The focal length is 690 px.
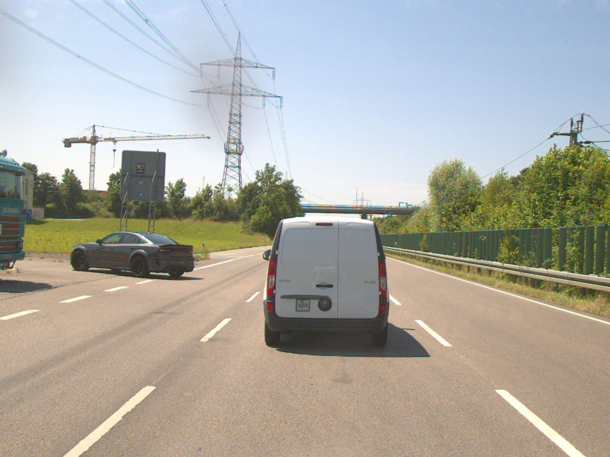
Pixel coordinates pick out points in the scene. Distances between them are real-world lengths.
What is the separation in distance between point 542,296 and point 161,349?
510 inches

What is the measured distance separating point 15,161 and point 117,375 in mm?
14193

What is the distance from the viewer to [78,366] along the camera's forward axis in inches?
316

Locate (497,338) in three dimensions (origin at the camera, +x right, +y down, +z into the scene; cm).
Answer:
(296, 161, 1040)

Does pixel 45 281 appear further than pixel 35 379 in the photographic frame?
Yes

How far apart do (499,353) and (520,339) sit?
4.43 feet

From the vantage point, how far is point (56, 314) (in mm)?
12950

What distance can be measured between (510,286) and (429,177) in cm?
3182

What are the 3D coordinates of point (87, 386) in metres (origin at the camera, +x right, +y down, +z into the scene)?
(-2.16, 1.50, 6.98)

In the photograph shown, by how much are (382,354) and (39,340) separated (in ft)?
15.9

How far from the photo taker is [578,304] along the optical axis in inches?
648

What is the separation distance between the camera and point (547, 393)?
6692mm

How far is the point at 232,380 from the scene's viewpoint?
7.22m

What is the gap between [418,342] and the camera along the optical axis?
10.0 m

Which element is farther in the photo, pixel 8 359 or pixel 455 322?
pixel 455 322

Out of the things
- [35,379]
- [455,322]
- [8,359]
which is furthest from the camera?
[455,322]

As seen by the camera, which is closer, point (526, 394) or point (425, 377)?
point (526, 394)

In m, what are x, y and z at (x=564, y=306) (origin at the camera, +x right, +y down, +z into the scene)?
(6.13, 1.76, 15.96)

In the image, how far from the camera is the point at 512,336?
1074 cm

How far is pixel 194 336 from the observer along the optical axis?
10417 mm

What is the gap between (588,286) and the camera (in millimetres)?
17735

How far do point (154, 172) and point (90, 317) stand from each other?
83.0 ft

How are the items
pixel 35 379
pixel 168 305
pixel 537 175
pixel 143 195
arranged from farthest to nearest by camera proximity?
pixel 143 195
pixel 537 175
pixel 168 305
pixel 35 379
